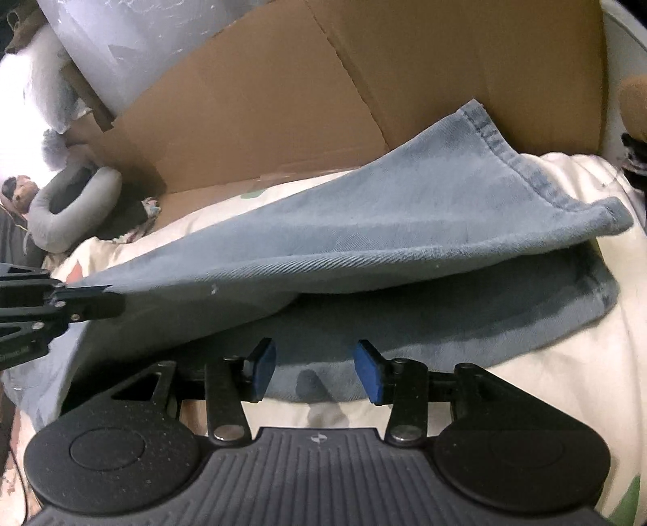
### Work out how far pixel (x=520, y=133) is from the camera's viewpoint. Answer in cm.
19.3 centimetres

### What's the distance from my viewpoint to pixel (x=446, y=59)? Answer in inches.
6.7 inches

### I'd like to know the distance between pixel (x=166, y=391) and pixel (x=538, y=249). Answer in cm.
14.9 centimetres

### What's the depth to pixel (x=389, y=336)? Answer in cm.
16.4 centimetres

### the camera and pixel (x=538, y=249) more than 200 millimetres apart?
no

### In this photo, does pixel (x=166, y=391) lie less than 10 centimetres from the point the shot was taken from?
yes

